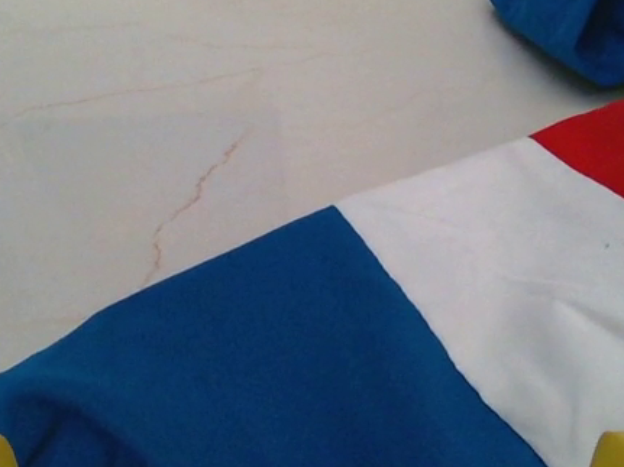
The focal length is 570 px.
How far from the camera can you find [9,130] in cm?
28.9

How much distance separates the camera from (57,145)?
0.277 meters

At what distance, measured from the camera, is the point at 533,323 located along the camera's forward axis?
0.543 feet

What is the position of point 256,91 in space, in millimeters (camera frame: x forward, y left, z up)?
(301, 29, 74)

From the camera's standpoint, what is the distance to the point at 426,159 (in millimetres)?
253

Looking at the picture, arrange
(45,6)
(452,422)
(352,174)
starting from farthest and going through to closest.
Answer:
(45,6) → (352,174) → (452,422)

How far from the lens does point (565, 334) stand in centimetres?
16.3

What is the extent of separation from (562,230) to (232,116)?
16.6cm

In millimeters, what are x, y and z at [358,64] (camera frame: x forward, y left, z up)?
(316, -25, 93)

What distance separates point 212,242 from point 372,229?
2.53 inches

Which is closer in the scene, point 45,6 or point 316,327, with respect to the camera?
point 316,327

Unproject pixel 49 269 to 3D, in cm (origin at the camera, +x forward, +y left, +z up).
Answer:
(21.7, 10.2, -1.4)

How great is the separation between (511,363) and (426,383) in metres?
0.025

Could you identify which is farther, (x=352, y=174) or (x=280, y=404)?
(x=352, y=174)

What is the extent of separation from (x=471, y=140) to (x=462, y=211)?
0.223ft

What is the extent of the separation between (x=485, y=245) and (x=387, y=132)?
9.5 cm

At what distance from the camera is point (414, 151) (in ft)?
0.844

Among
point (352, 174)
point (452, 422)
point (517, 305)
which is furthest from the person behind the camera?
point (352, 174)

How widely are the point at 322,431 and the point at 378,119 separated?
17.1 centimetres

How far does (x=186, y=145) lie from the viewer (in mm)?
270

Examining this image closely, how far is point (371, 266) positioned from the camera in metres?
0.188

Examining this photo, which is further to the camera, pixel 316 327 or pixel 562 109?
pixel 562 109

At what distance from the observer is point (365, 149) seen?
0.853ft
